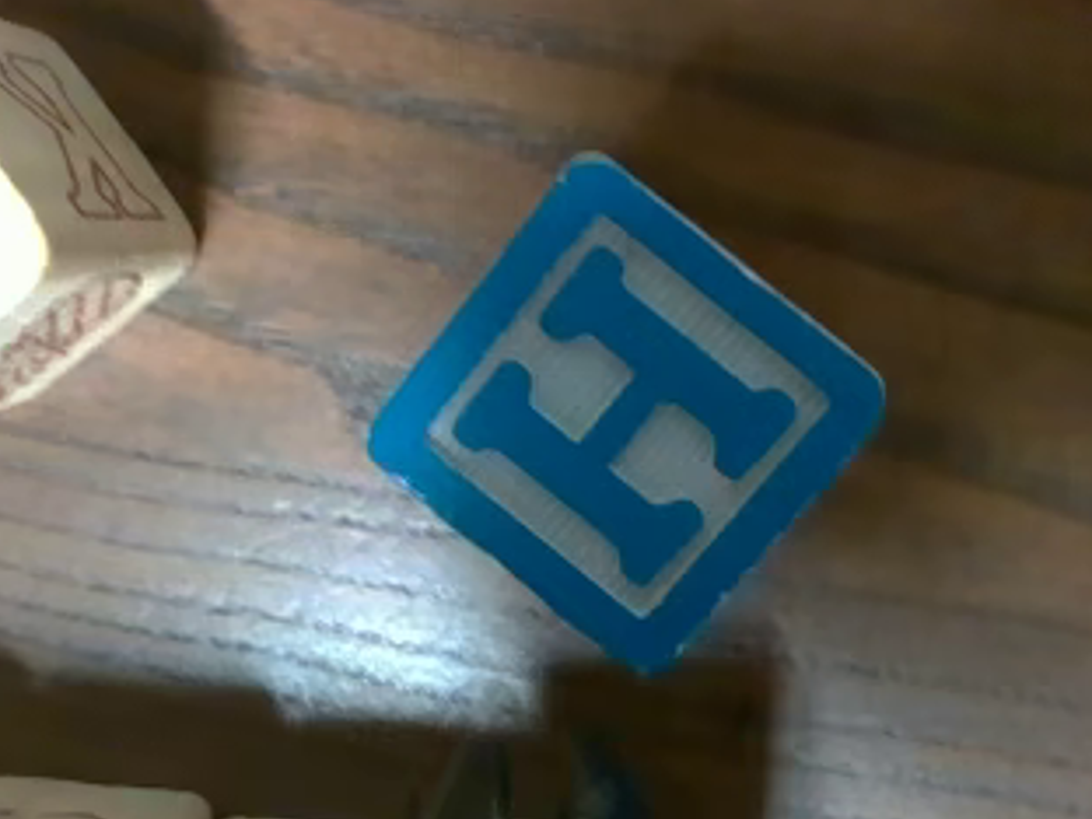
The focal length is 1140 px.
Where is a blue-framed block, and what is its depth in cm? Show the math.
Pixel: (628, 418)
Endpoints: (472, 295), (776, 538)
Size in pixels = sqrt((776 - 472)^2 + (538 - 295)^2) = 389 px
True size ≈ 3.0 cm
Distance from the camera = focal length * true size / size in pixels = 1140 * 3.0 / 389 = 8.8 cm
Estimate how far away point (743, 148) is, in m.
0.112
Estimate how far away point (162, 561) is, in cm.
12.8
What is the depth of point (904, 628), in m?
0.116
